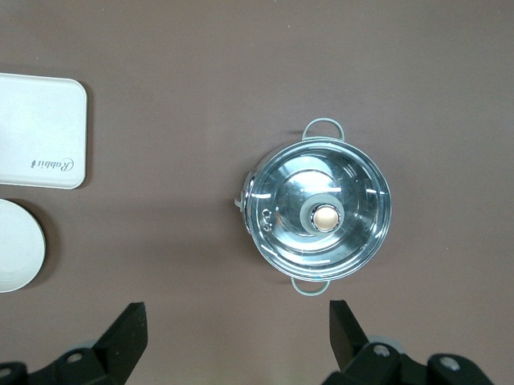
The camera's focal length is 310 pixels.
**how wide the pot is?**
24.1 cm.

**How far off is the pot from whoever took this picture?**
48.0 cm.

